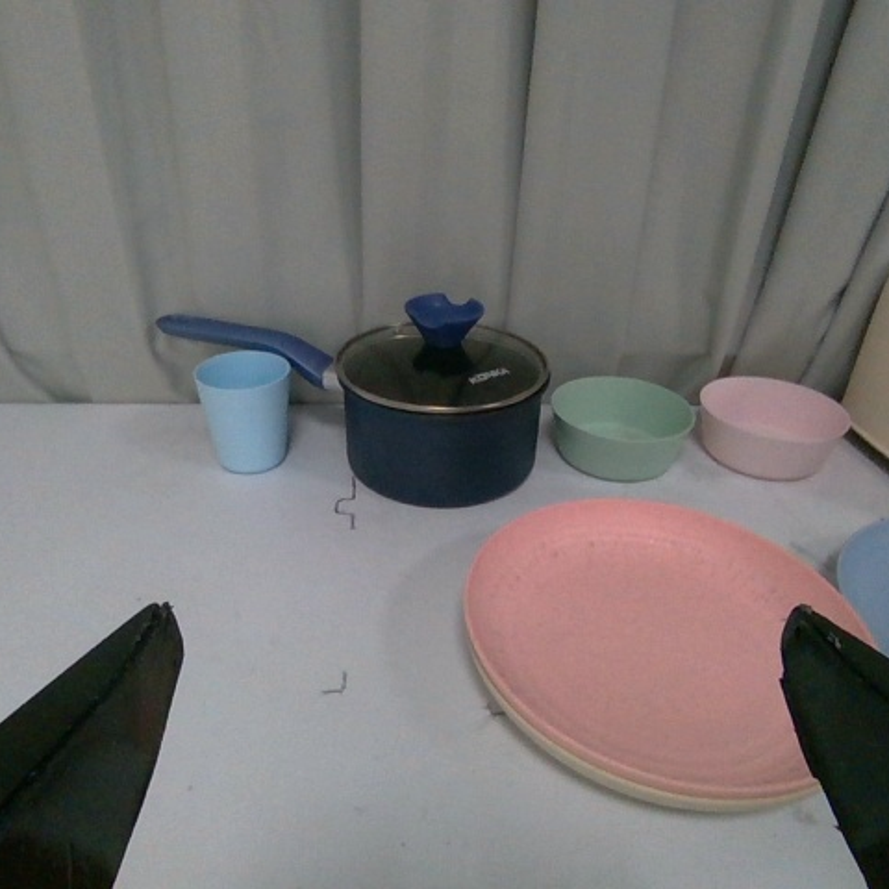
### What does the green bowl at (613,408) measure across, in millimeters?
112 millimeters

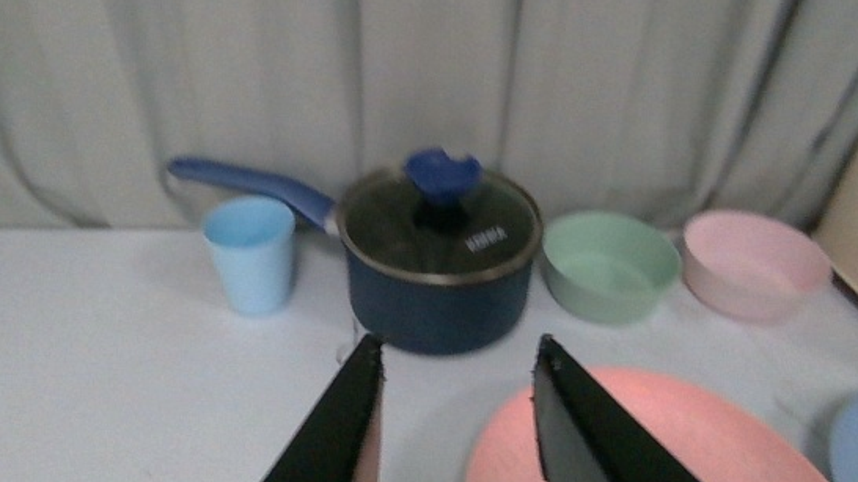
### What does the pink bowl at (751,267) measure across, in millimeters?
121 millimeters

